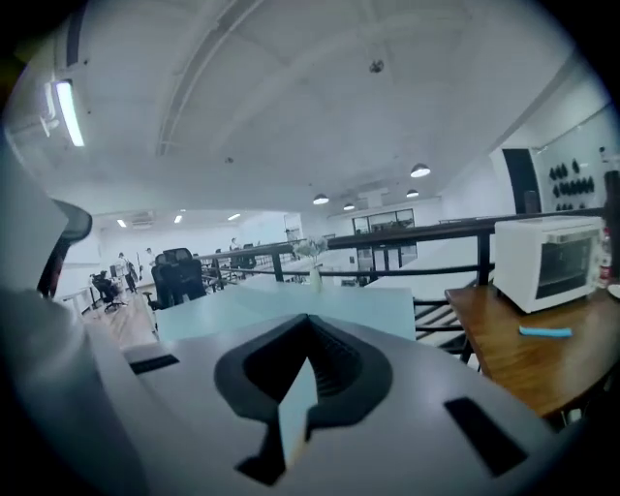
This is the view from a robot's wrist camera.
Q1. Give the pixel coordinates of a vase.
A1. x=315, y=275

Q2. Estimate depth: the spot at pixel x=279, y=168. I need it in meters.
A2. 3.94

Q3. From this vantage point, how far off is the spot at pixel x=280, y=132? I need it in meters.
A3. 2.65

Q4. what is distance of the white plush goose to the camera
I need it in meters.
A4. Not found.

